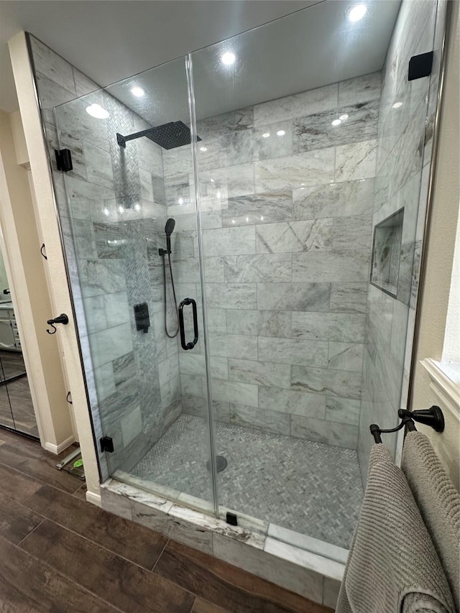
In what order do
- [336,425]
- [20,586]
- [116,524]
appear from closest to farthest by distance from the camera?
[20,586], [116,524], [336,425]

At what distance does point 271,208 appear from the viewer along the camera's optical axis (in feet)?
5.79

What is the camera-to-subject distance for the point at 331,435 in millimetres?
1906

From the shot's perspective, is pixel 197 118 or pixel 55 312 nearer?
pixel 197 118

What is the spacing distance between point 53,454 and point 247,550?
1.73 metres

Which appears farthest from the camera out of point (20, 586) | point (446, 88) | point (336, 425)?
point (336, 425)

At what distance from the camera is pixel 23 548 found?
1.29m

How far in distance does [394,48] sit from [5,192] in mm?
2420

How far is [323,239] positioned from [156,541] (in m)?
2.11

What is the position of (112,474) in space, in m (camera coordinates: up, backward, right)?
(-1.10, -1.56, -0.77)

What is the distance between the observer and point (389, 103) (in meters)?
1.22

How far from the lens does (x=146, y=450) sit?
5.93 feet

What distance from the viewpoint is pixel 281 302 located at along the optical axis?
1.87 metres

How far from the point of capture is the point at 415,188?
863 mm

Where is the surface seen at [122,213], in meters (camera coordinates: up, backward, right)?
(0.64, -1.63, -0.73)

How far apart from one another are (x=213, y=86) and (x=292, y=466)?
2.64 metres

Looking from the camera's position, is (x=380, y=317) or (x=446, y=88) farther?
(x=380, y=317)

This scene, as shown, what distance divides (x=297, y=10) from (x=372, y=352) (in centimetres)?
178

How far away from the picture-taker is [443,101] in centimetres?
67

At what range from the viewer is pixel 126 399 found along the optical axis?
1699 mm

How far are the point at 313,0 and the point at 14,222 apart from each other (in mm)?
2117

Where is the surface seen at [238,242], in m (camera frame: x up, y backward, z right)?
(0.51, -1.89, 0.07)

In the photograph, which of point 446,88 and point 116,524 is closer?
point 446,88
